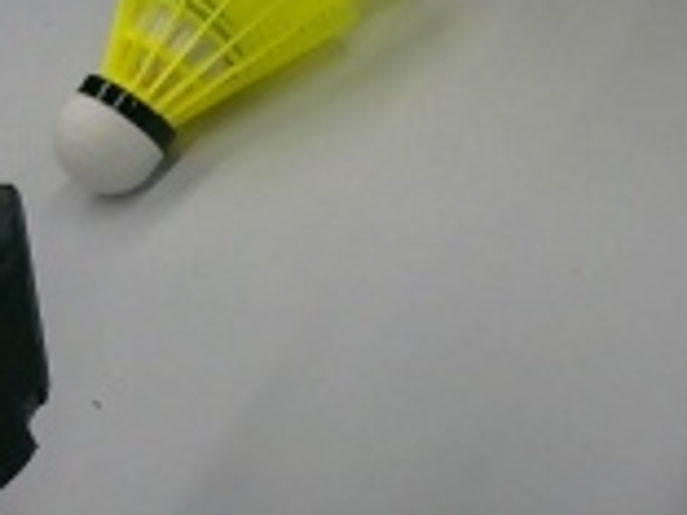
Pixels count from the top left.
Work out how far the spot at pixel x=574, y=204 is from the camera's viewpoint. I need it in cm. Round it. 21 cm
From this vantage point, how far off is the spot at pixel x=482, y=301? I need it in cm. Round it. 19 cm
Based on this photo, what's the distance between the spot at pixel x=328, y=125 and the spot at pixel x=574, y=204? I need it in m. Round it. 0.07 m
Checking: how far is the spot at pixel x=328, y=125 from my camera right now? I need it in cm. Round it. 25 cm
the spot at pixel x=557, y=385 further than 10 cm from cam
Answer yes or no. yes
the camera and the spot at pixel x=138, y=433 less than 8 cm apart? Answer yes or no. no
